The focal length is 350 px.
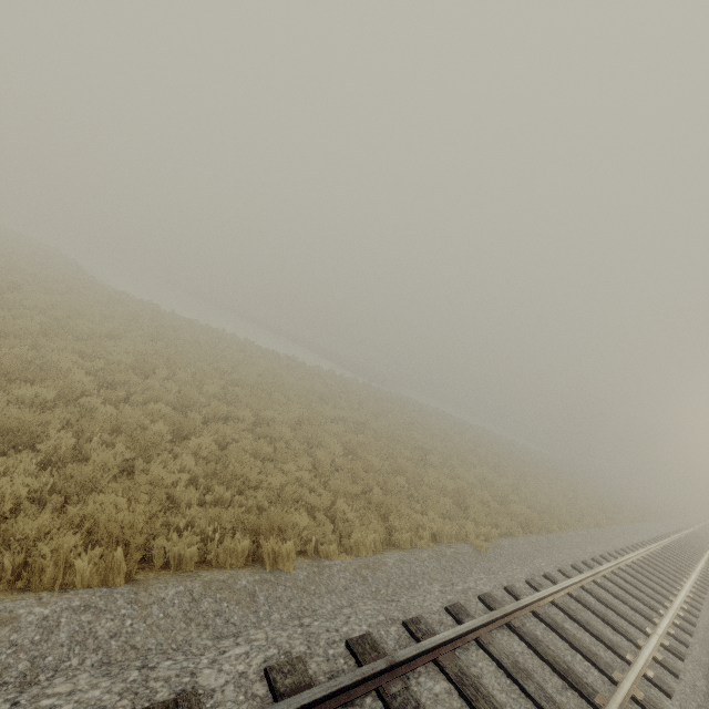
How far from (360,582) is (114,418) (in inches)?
241

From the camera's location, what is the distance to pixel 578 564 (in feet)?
33.6

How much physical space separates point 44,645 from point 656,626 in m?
11.7

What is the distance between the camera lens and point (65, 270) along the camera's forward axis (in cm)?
2397

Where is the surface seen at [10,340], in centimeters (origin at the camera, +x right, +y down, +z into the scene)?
(-849, -34, 875)

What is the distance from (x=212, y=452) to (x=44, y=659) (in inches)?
205

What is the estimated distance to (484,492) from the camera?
547 inches

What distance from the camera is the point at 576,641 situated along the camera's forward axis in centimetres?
611

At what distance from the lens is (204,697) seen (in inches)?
117

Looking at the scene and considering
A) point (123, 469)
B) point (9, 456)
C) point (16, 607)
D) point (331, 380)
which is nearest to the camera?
point (16, 607)

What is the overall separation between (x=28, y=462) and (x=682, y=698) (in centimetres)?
1117

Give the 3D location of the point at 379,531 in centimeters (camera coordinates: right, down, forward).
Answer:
(52, 372, 746)

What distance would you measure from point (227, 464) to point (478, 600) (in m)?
5.60

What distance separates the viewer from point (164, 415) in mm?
9352

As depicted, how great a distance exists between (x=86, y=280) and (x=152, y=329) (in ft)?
30.8

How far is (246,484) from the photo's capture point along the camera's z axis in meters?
7.41

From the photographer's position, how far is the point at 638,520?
25.0 m

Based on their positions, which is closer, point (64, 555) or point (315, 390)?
point (64, 555)

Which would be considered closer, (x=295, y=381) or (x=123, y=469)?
(x=123, y=469)

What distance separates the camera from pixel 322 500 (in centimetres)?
781

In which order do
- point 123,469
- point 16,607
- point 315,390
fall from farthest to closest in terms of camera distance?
point 315,390
point 123,469
point 16,607

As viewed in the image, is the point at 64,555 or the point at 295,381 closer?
the point at 64,555
